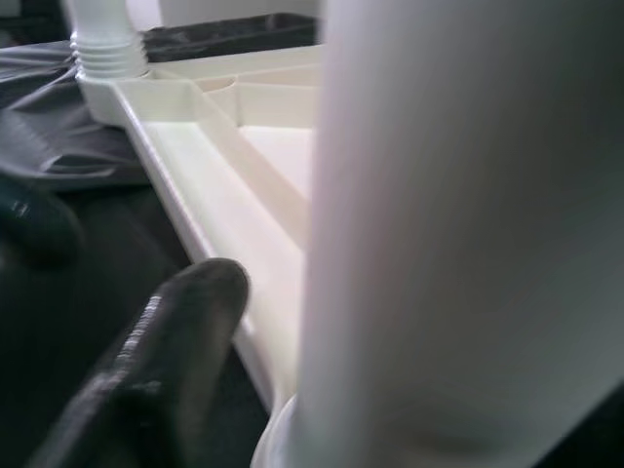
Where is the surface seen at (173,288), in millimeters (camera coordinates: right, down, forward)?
(-29, 12, 81)

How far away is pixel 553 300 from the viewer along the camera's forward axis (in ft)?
0.213

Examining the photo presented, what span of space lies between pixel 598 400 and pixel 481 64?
0.219ft

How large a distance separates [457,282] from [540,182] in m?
0.020

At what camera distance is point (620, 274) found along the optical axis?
6.2cm

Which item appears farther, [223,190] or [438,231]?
[223,190]

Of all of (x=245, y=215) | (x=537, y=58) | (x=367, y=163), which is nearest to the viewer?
(x=537, y=58)

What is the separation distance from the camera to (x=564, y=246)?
59 mm

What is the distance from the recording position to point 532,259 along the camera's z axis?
0.060m

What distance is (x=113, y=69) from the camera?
0.286 metres

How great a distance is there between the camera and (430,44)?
4.8 centimetres

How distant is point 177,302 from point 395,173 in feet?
0.153

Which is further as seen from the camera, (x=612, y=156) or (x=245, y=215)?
(x=245, y=215)

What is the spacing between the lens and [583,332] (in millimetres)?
70

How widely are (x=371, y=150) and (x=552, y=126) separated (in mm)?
29

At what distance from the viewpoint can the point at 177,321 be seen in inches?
2.75

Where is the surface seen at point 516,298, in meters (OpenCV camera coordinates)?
(0.033, 0.011, 0.064)

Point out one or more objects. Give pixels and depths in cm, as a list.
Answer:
- leg (458, 235): 6.1 cm
